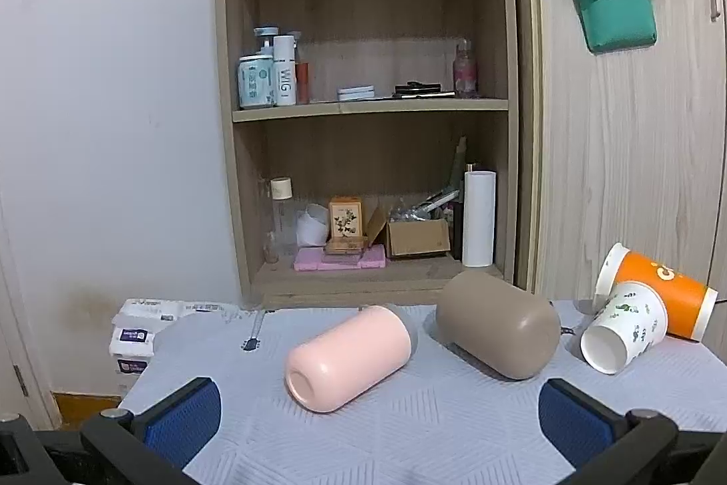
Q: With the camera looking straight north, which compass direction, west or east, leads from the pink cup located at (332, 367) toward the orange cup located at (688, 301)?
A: East
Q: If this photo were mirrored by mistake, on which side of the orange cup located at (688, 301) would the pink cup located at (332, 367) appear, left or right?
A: Right
